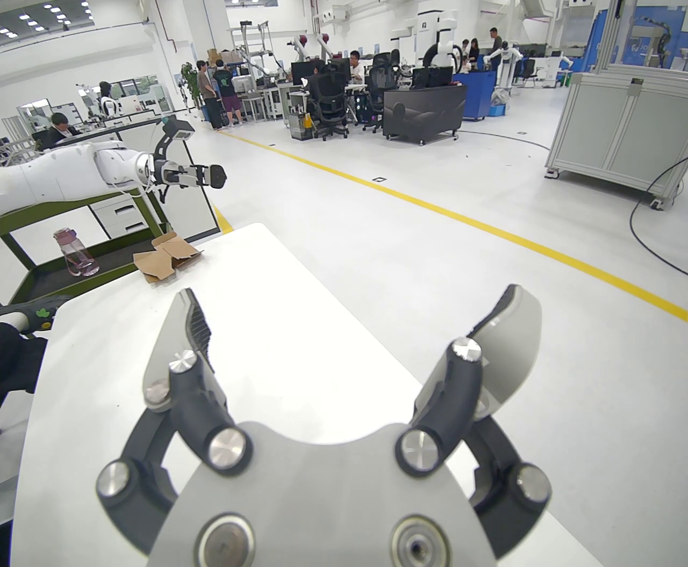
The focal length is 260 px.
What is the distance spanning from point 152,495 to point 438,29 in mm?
5766

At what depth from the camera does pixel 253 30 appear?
553.3cm

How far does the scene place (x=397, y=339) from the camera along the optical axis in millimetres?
1161

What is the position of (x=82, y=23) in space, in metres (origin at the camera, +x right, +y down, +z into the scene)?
(-4.828, -4.644, 4.111)

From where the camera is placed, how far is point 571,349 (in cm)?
101.6

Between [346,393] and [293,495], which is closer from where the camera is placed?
[293,495]

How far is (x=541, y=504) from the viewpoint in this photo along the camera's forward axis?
49 millimetres

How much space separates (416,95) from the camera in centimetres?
305.8

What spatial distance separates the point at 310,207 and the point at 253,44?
572.4cm

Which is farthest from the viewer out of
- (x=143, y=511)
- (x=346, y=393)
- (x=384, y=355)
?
(x=384, y=355)

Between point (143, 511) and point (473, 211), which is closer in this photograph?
point (143, 511)

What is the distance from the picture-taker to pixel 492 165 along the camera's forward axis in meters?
2.852

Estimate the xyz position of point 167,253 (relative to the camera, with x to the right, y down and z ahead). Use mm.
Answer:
(-457, -39, 677)

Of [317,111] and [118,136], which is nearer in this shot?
[118,136]

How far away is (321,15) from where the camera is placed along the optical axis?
19.476ft

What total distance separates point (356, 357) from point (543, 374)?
980 mm

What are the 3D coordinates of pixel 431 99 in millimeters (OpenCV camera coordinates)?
(1158, -2076, 3055)

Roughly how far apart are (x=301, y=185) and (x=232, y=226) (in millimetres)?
992

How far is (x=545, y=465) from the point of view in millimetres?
718

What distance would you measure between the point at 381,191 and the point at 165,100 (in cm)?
585.0

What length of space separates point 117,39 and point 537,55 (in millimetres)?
8757

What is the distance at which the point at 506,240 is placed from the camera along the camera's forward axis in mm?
1690

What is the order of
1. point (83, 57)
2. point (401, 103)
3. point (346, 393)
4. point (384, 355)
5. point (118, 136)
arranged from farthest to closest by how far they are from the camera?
point (83, 57), point (401, 103), point (118, 136), point (384, 355), point (346, 393)
